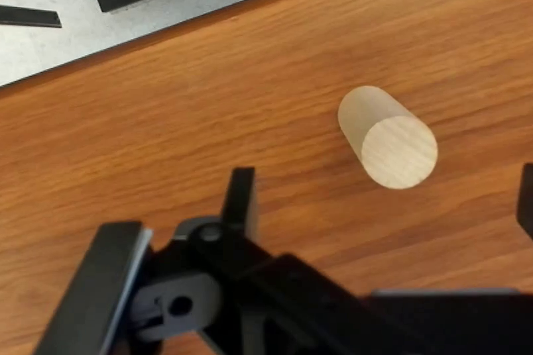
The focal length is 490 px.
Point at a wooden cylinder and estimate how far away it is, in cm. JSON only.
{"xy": [391, 138], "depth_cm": 20.7}
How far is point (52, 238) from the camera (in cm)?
28.6
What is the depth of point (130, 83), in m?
0.27
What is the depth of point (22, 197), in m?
0.28
